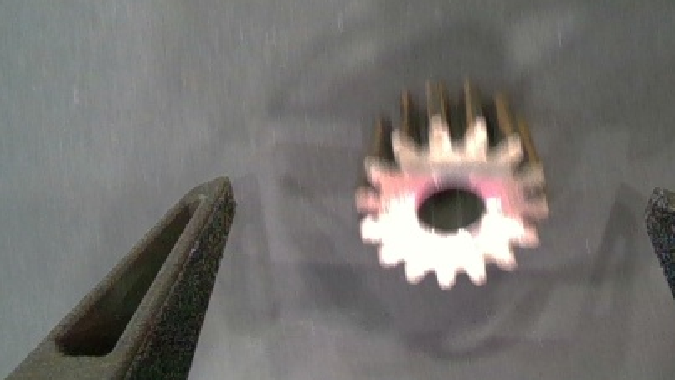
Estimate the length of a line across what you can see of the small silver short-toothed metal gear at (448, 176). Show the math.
Physical span: about 4.5 cm
Edge pixels: (439, 83), (458, 271)
Span in pixels = sqrt((458 - 439)^2 + (271 - 83)^2) = 189 px
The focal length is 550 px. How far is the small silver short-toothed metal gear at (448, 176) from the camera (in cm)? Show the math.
Distance = focal length * physical span / span in pixels = 550 * 4.5 / 189 = 13.1 cm
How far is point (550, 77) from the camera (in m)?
0.128
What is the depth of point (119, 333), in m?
0.087
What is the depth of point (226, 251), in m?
0.160
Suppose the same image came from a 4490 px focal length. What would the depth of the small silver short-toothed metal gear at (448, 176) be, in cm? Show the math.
Distance = focal length * physical span / span in pixels = 4490 * 4.5 / 189 = 106.9 cm
